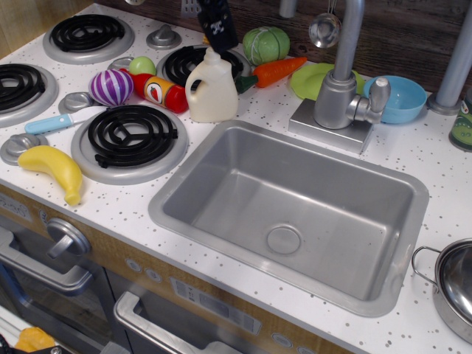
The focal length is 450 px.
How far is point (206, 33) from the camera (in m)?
0.42
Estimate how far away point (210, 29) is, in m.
0.42
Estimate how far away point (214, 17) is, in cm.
40.4
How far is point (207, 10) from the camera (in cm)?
39.8
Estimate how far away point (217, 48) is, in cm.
44.7
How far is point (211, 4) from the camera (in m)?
0.39
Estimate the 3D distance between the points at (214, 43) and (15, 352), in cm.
31.3
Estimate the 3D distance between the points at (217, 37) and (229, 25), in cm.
2.3
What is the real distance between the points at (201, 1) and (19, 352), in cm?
30.6
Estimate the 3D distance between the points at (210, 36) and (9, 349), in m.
0.31
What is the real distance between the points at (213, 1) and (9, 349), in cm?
30.7
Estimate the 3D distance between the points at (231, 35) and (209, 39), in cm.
2.4
